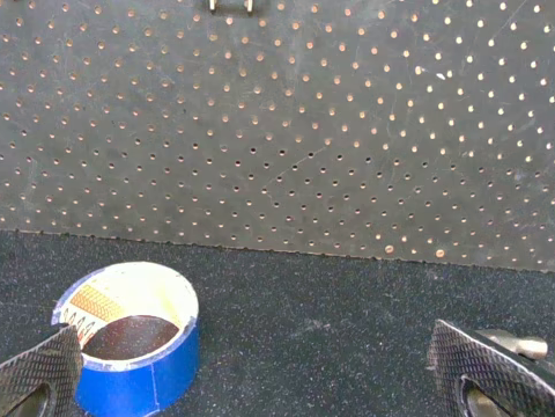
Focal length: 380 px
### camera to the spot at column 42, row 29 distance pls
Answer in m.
About 0.290 metres from the camera.

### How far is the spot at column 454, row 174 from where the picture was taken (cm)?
That's 34.6 centimetres.

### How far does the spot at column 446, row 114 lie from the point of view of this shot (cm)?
Looks like 32.3 centimetres.

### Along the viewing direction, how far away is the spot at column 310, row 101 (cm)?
It's 31.7 centimetres away.

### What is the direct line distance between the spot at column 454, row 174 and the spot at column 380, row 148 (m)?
I'd say 0.072 metres.

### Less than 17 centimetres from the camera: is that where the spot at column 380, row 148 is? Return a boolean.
False

